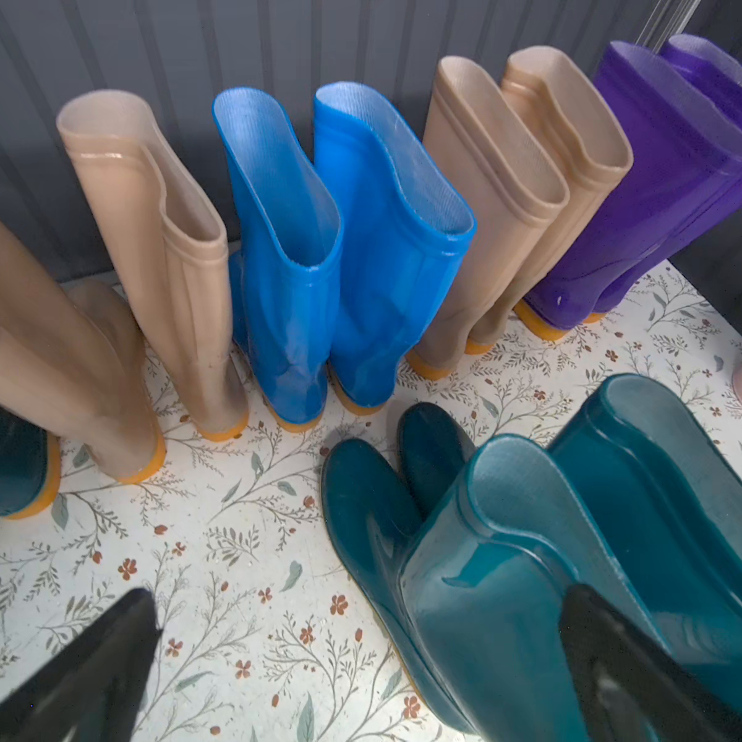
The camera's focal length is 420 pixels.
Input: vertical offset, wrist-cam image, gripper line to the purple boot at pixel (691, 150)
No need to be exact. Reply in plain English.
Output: In gripper coordinates, the vertical delta from the gripper's pointing axis to the purple boot at pixel (691, 150) is 8 centimetres up.
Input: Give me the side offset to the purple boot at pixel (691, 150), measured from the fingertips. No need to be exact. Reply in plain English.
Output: The sideways correction needed to align the end effector with the purple boot at pixel (691, 150) is 27 centimetres to the right.
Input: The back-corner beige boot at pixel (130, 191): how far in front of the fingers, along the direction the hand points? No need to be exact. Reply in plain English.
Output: Only counting the approach direction, the back-corner beige boot at pixel (130, 191) is forward of the fingertip plane by 24 centimetres.
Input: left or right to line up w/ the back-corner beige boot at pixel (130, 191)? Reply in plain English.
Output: Relative to my fingers, the back-corner beige boot at pixel (130, 191) is on my left.
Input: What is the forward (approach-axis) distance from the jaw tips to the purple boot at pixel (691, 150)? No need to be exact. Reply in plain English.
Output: In the pointing direction, the distance still to close between the jaws and the purple boot at pixel (691, 150) is 31 centimetres.
